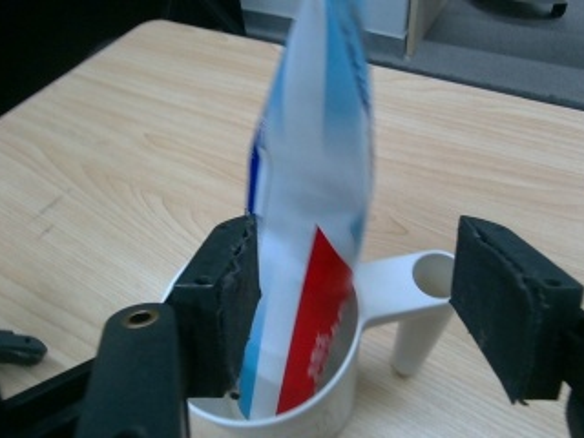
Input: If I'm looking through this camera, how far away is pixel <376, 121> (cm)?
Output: About 34.9 cm.
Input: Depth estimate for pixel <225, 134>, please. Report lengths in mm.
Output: About 362 mm.
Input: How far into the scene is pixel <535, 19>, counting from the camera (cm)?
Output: About 149.6 cm.
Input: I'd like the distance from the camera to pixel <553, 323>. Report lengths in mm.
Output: About 64 mm.
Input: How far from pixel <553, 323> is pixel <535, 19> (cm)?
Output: About 188.9 cm.
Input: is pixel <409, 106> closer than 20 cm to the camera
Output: No.
